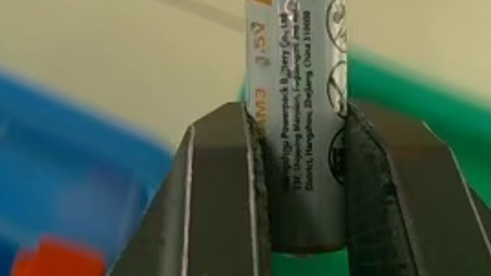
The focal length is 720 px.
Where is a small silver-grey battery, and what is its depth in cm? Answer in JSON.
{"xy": [296, 72], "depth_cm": 9.0}
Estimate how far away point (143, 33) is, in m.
0.254
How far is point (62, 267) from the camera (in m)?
0.179
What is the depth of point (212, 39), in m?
0.257
